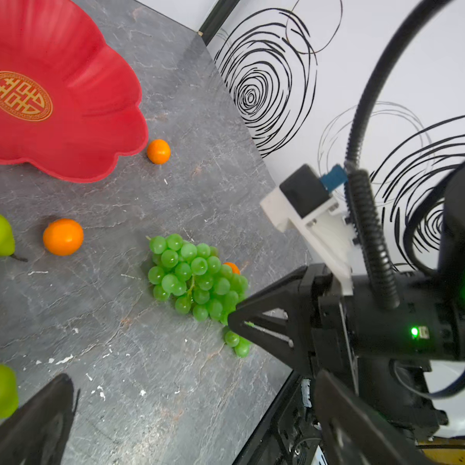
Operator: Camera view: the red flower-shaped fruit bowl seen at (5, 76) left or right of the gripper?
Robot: Left
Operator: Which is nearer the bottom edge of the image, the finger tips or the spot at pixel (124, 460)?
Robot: The spot at pixel (124, 460)
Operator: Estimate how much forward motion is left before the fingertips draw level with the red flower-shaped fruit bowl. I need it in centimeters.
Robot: 26.3 cm
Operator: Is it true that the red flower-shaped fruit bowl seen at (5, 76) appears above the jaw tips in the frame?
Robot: Yes
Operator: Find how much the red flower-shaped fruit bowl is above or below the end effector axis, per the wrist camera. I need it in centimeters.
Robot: Up by 10.6 cm
